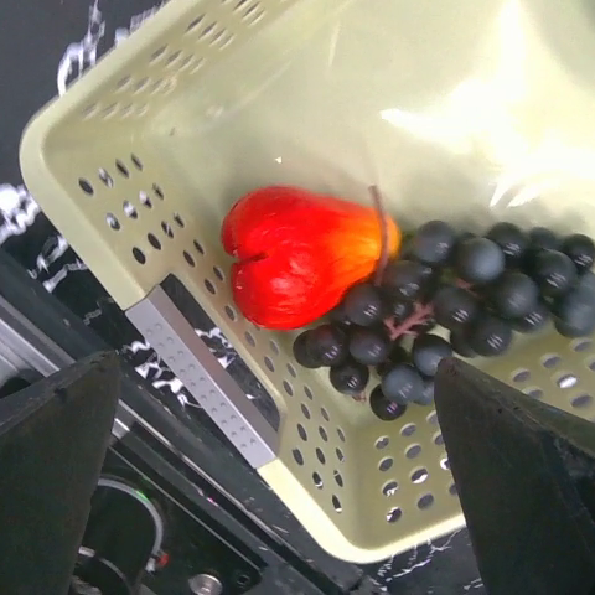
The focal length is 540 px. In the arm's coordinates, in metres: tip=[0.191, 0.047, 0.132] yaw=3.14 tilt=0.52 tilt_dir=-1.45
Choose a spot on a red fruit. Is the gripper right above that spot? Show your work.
Red fruit: at (300, 254)
Going straight down, the gripper lands at: (287, 290)
Offset right in the image ≈ 0.005 m
Offset up in the image ≈ 0.014 m
Image right, in the arm's axes = (cos(yaw), sin(yaw)) = (cos(3.14), sin(3.14)) = (-1.000, 0.002)
Image up, in the arm's axes = (-sin(yaw), cos(yaw)) = (-0.002, -1.000)
Move = offset right × image right + offset up × image up = 0.005 × (-1.000, 0.002) + 0.014 × (-0.002, -1.000) = (-0.005, -0.014) m
New position = tip + move = (0.191, 0.047) + (-0.005, -0.014) = (0.186, 0.033) m
Distance to move = √((-0.005)² + (-0.014)²) = 0.015 m
Lined up (within 0.02 m)? 0.015 < 0.02, so yes
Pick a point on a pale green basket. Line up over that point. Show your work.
Pale green basket: at (560, 112)
Going straight down, the gripper lands at: (287, 290)
Offset right in the image ≈ 0.112 m
Offset up in the image ≈ 0.066 m
Image right, in the arm's axes = (cos(yaw), sin(yaw)) = (cos(3.14), sin(3.14)) = (-1.000, 0.002)
Image up, in the arm's axes = (-sin(yaw), cos(yaw)) = (-0.002, -1.000)
Move = offset right × image right + offset up × image up = 0.112 × (-1.000, 0.002) + 0.066 × (-0.002, -1.000) = (-0.112, -0.066) m
New position = tip + move = (0.191, 0.047) + (-0.112, -0.066) = (0.079, -0.019) m
Distance to move = √((-0.112)² + (-0.066)²) = 0.130 m
Lined up already (within 0.02 m)? 0.130 ≥ 0.02, so no
